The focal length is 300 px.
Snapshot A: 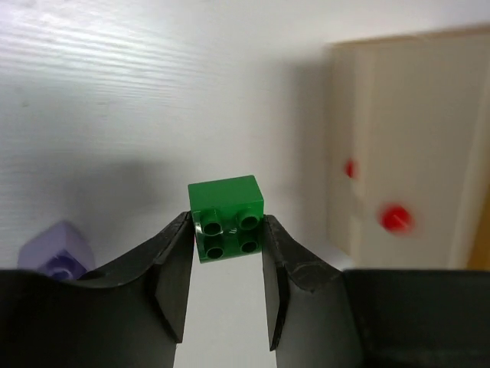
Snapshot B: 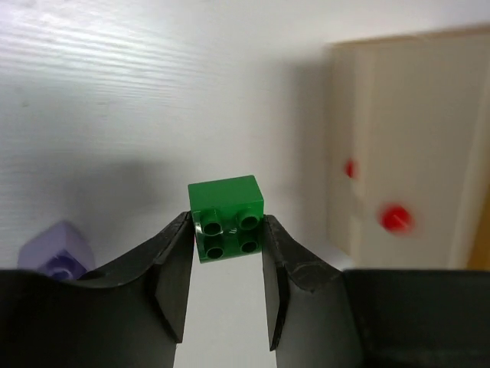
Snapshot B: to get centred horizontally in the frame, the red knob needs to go left.
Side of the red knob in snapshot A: right.
